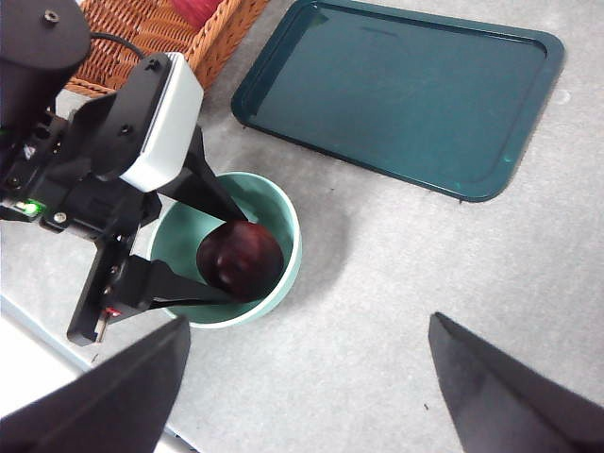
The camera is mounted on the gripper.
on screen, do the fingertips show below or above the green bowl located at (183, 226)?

The fingertips appear below the green bowl located at (183, 226) in the picture.

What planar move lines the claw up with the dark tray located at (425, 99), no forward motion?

The move is 0.099 metres right and 0.040 metres up.

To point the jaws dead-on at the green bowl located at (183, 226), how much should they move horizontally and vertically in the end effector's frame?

To center the green bowl located at (183, 226) on the tool axis, the gripper moves 0.107 metres left and 0.060 metres down.

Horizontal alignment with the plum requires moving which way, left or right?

Going by the photo, left.

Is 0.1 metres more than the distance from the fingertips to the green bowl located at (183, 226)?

no

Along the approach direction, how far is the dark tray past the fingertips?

0.277 metres along the approach axis.

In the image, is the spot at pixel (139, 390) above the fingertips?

No.

